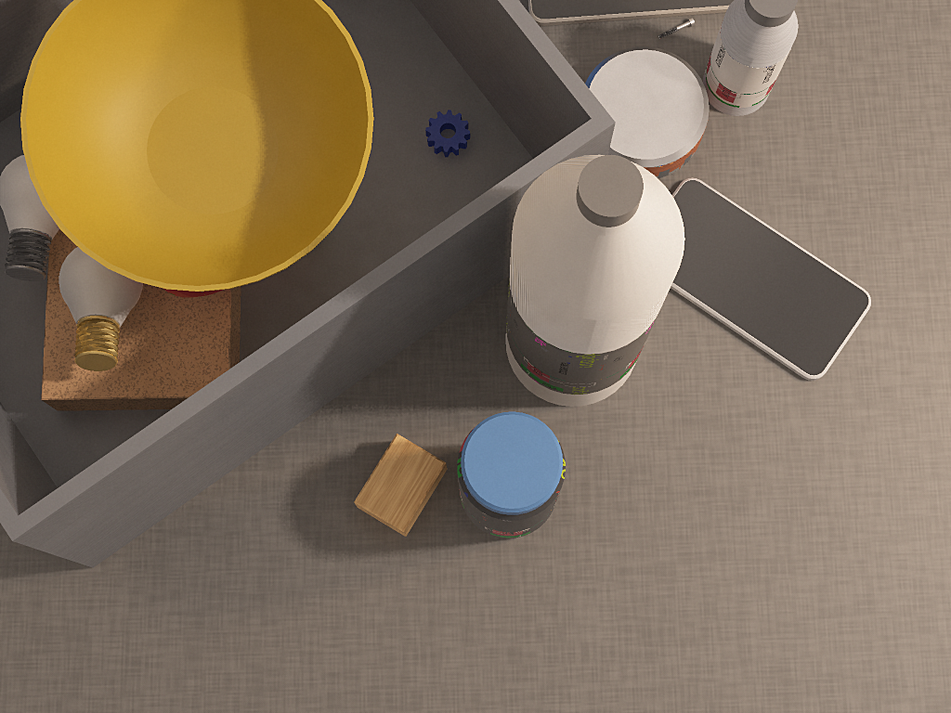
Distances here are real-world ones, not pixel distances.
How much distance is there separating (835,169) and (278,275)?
38.2 cm

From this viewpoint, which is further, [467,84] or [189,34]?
[467,84]

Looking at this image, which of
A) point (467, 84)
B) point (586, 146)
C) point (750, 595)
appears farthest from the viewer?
point (467, 84)

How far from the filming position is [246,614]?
961mm

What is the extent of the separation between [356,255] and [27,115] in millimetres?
254

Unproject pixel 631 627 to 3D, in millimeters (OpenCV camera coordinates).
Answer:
(98, 171, 958)

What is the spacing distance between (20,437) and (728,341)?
0.463m

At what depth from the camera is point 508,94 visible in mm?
976

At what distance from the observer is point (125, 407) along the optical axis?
977 millimetres

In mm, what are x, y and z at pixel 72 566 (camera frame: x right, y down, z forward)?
(-257, 134, 968)

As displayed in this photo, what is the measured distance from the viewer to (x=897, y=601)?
3.151ft

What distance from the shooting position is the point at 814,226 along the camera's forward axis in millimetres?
1015

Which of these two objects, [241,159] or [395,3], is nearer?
[241,159]

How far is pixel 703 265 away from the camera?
100.1cm

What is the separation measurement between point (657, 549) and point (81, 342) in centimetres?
38.2

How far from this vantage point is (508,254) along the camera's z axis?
3.143 feet

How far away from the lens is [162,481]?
893 millimetres

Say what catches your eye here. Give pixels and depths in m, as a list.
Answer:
- jar (510, 474): 0.854 m
- block (400, 485): 0.948 m
